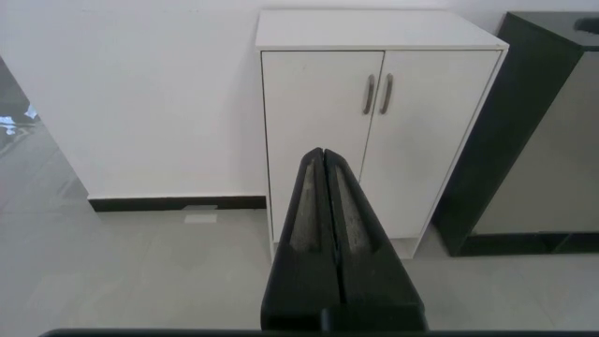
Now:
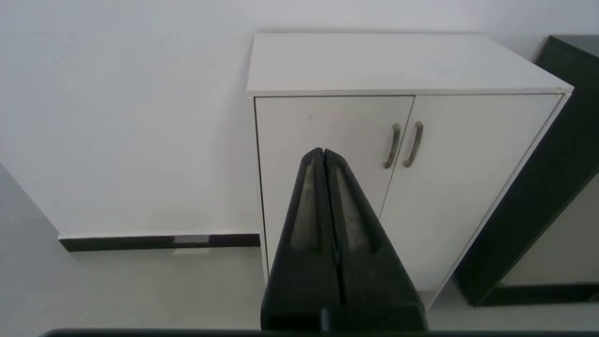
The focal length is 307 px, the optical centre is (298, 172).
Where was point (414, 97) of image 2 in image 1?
[384, 52]
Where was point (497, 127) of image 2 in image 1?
[453, 79]
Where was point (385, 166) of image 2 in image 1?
[364, 112]
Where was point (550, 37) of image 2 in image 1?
[508, 14]
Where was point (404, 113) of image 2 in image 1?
[377, 66]
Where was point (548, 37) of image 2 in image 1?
[506, 14]
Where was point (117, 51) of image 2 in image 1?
[148, 27]
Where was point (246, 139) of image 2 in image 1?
[253, 105]
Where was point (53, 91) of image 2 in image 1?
[94, 61]
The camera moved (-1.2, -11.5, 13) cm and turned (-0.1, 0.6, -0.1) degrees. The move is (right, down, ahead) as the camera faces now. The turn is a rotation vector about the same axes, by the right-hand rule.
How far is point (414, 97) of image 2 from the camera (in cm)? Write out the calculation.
In image 1: (384, 52)
Lens distortion: small
With the camera's turn undone = (384, 52) rotated by (0.1, -0.6, 0.1) degrees = (381, 52)
Disparity in y = 52 − 97 = -45 px
Pixels from centre = 52 − 172 = -120 px
Depth = (focal length × move down − pixels from centre × move ahead) / disparity = (307 × (-11.5) − (-120) × 13) / (-45) = (-3530.5 − (-1560)) / (-45) = -1970.5 / (-45) = 43.8 cm
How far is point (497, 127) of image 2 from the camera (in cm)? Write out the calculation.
In image 1: (453, 79)
Lens distortion: small
With the camera's turn undone = (453, 79) rotated by (0.1, -0.6, 0.1) degrees = (449, 79)
Disparity in x = 449 − 497 = -48 px
Pixels from centre = 449 − 298 = 151 px
Depth = (focal length × move right − pixels from centre × move ahead) / disparity = (307 × (-1.2) − 151 × 13) / (-48) = (-368.4 − 1963) / (-48) = -2331.4 / (-48) = 48.6 cm
